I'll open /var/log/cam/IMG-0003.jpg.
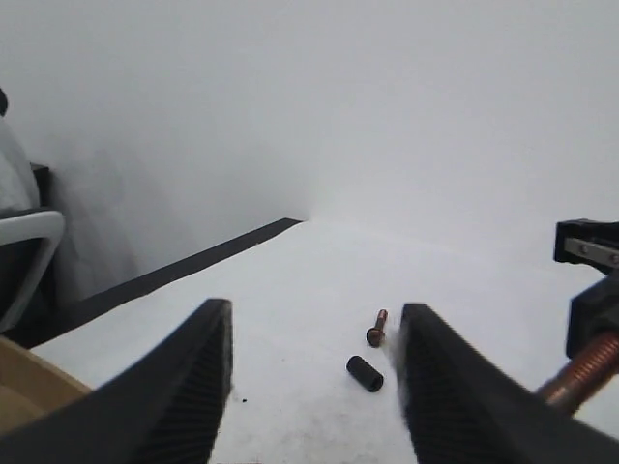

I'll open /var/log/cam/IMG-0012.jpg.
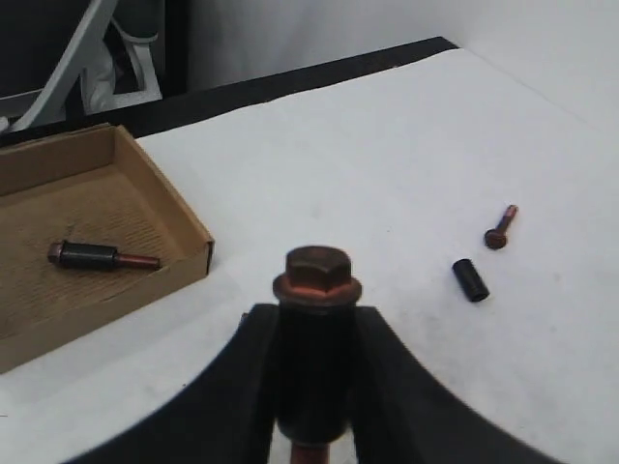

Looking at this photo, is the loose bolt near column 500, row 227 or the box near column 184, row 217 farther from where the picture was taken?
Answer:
loose bolt
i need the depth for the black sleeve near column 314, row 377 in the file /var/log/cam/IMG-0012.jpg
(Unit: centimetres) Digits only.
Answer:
10.5
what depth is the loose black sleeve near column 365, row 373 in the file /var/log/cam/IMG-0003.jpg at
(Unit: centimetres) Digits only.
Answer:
42.9
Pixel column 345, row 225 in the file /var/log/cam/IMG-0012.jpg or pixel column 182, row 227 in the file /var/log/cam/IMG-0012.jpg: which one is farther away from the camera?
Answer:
pixel column 345, row 225 in the file /var/log/cam/IMG-0012.jpg
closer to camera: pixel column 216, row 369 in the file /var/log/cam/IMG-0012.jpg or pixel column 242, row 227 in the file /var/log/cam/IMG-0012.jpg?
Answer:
pixel column 216, row 369 in the file /var/log/cam/IMG-0012.jpg
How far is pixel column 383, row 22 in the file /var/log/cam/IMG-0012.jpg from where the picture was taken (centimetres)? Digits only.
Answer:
83.8
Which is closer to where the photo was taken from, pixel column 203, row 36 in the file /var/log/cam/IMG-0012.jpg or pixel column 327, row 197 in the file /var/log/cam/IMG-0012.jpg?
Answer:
pixel column 327, row 197 in the file /var/log/cam/IMG-0012.jpg
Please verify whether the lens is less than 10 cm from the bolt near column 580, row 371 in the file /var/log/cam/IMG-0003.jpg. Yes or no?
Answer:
No.
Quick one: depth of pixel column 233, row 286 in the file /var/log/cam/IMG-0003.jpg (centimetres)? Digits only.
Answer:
60.7
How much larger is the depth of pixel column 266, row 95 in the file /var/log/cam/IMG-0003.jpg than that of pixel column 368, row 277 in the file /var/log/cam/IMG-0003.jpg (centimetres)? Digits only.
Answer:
18.5
